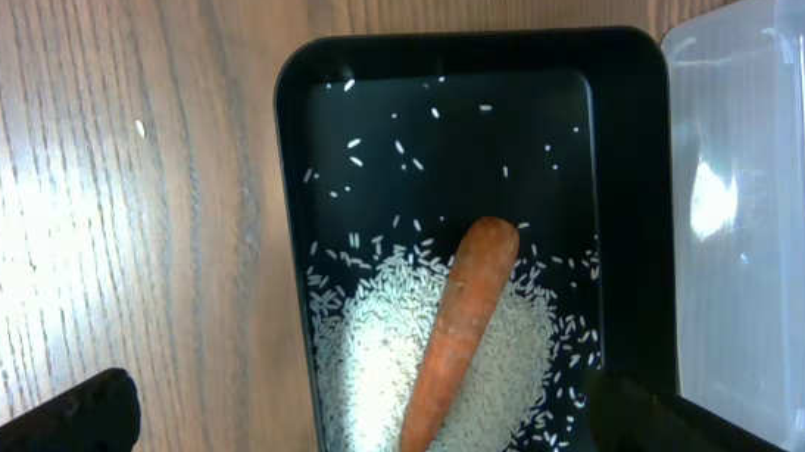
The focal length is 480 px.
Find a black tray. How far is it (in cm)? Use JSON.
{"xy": [571, 84], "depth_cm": 25.6}
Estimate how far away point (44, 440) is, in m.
0.073
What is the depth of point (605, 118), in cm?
25.4
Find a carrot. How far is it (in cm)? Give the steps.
Pixel: (487, 253)
Edge pixels: (432, 335), (475, 350)
Apparent size = √((475 − 432)² + (350 − 335)²) = 46 px
True size ≈ 2.1 cm
Distance from the camera = focal length × true size / apparent size = 480 × 2.1 / 46 = 21.9 cm
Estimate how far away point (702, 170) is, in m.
0.260
